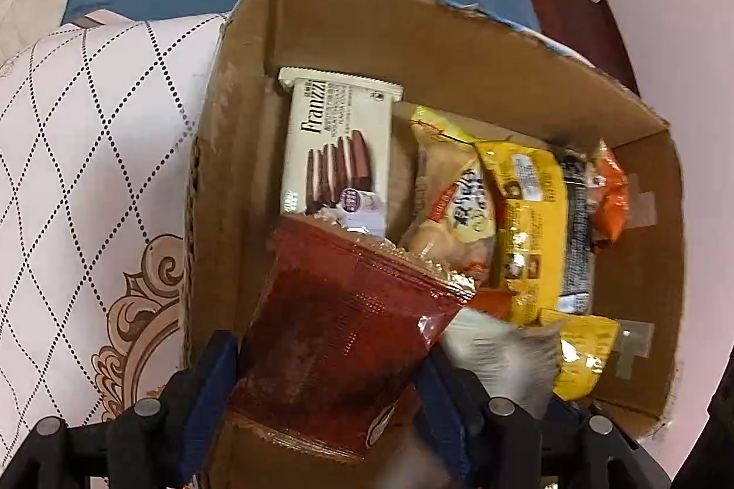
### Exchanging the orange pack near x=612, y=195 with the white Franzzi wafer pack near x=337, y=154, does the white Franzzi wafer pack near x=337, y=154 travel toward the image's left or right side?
right

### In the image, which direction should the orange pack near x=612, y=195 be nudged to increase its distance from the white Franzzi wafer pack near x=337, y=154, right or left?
right

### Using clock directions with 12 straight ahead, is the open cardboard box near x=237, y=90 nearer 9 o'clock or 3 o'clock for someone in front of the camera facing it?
3 o'clock

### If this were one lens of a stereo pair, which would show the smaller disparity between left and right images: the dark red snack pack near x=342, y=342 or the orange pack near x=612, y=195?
the orange pack

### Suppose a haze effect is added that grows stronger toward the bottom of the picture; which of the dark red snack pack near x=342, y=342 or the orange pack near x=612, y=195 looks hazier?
the dark red snack pack

